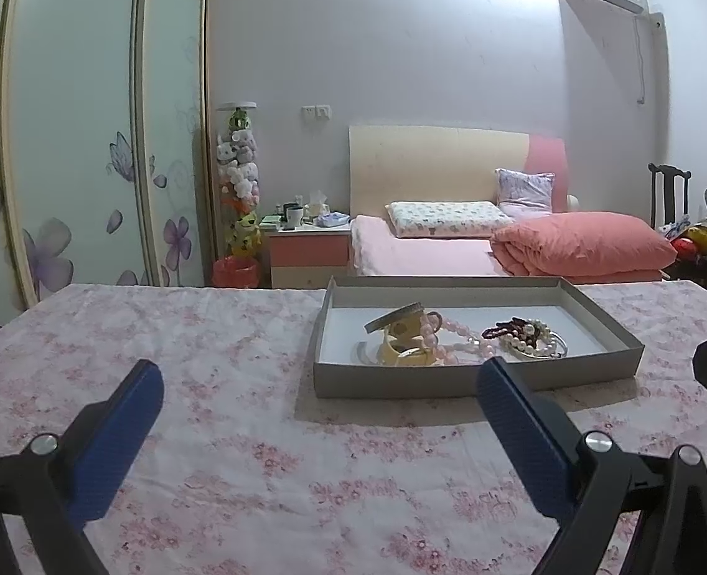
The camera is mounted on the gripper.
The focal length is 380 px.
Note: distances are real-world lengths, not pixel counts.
how far is it the point at (365, 537) to the point at (117, 210) About 1453 mm
From this vantage point, how far off is the point at (317, 240)? About 2025 mm
Estimate depth: the point at (365, 537). About 185 mm
